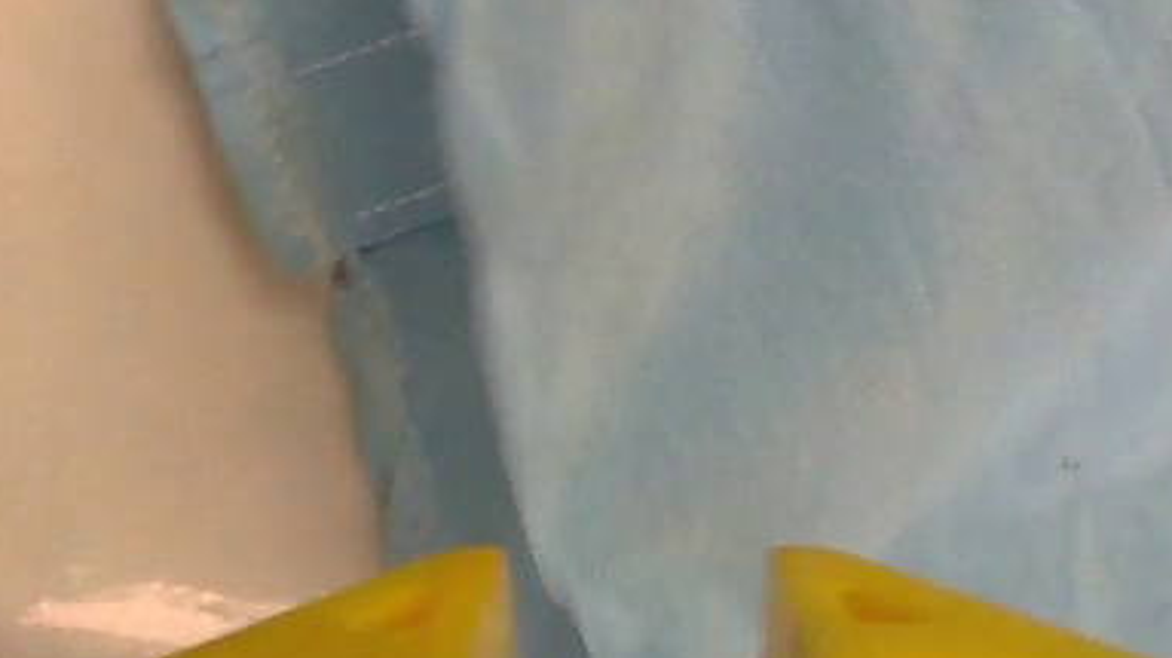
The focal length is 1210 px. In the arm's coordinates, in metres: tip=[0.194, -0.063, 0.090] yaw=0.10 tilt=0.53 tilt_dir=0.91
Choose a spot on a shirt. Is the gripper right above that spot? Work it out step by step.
Shirt: at (861, 41)
Spot straight below the gripper: (426, 378)
Gap right in the picture ≈ 0.067 m
Gap up in the picture ≈ 0.046 m
Picture right, in the arm's axes = (cos(yaw), sin(yaw)) = (cos(0.10), sin(0.10)) = (0.995, 0.100)
Picture up, in the arm's axes = (-sin(yaw), cos(yaw)) = (-0.100, 0.995)
Move = gap right × picture right + gap up × picture up = 0.067 × (0.995, 0.100) + 0.046 × (-0.100, 0.995) = (0.062, 0.052) m
Goal = tip + move = (0.194, -0.063) + (0.062, 0.052) = (0.256, -0.011) m
Length of the move = √(0.062² + 0.052²) = 0.081 m
Lined up (within 0.02 m)? 0.081 ≥ 0.02, so no
